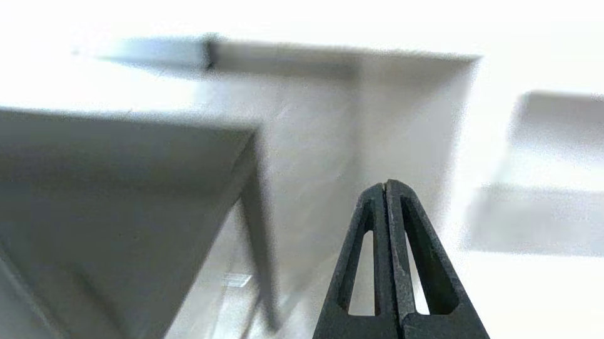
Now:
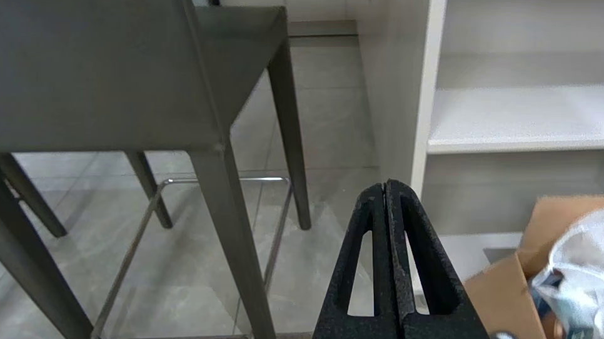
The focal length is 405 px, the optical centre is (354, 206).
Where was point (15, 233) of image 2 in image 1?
out of view
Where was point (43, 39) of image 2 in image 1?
out of view
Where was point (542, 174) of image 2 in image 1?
hidden
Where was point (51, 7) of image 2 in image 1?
out of view
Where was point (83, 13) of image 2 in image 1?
out of view
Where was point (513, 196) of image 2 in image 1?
hidden
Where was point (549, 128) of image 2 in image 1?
out of view
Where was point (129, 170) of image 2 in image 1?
hidden
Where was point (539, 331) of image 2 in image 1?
out of view
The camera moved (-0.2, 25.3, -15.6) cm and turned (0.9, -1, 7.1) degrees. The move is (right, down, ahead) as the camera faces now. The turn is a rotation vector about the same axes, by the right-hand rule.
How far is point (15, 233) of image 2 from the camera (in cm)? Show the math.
Same point in image 1: out of view, so can't triangulate
Depth ≈ 56.9 cm
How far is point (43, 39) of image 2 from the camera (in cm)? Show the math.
Same point in image 1: out of view, so can't triangulate
Depth ≈ 37.3 cm
